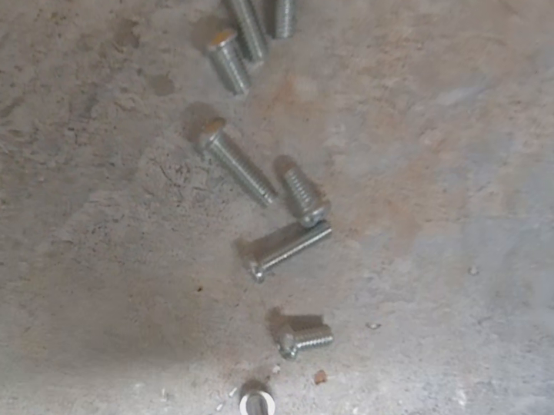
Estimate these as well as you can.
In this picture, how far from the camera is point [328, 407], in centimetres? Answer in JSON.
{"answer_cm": 13.4}
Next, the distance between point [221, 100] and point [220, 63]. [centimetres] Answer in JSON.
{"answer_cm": 0.8}
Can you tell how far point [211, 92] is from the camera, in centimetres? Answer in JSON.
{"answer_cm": 12.1}
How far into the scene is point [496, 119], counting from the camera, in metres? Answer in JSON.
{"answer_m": 0.128}
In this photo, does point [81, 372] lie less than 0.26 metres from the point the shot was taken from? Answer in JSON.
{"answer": true}
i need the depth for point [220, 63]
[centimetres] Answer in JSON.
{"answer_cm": 11.7}
